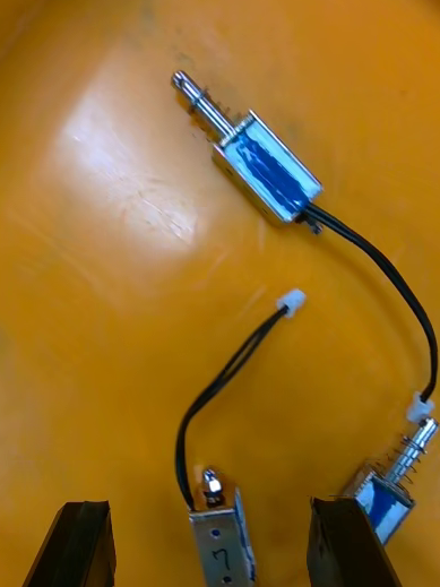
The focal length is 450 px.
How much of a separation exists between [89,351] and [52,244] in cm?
3.5

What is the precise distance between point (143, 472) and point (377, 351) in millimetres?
84

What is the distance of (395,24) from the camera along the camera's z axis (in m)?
0.137

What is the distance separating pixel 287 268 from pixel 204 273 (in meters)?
0.026

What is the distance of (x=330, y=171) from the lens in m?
0.138

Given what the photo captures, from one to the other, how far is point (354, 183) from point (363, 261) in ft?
0.079

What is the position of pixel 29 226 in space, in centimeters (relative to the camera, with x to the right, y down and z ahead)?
(-5.8, -2.0, 13.6)

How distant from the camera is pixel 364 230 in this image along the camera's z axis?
0.138 metres

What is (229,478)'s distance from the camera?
0.140m

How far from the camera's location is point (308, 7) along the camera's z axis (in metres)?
0.136

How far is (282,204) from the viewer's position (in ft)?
0.410

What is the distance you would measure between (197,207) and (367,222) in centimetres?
5.3

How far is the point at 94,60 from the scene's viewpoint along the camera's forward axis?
135mm

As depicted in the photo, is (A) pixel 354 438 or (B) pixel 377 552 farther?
(A) pixel 354 438

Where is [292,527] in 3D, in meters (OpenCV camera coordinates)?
(0.023, 0.076, 0.142)

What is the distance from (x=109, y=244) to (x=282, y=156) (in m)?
0.058

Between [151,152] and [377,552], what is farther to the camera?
[151,152]

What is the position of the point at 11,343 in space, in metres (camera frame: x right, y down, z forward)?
(-0.065, 0.016, 0.137)

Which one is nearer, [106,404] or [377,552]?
[377,552]

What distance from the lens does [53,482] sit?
0.456 ft

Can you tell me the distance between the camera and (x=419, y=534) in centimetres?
14.3
